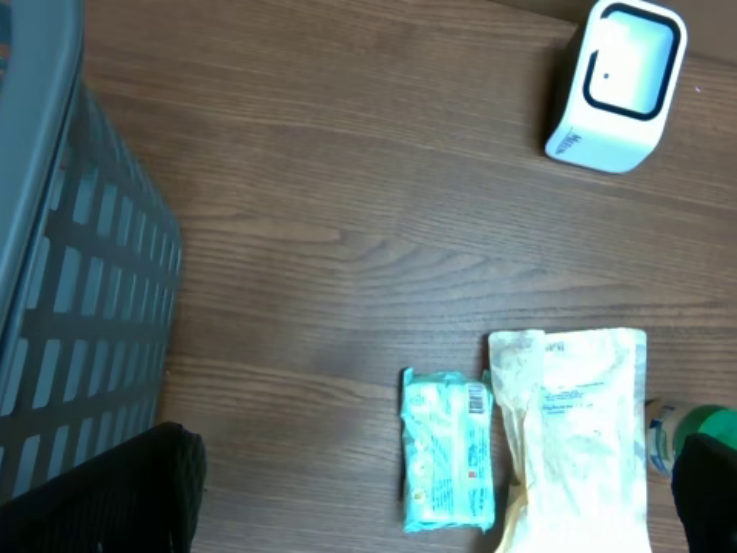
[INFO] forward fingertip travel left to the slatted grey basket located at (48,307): 3 inches
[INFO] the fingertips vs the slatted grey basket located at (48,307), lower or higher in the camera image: lower
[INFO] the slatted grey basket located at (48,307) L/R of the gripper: left
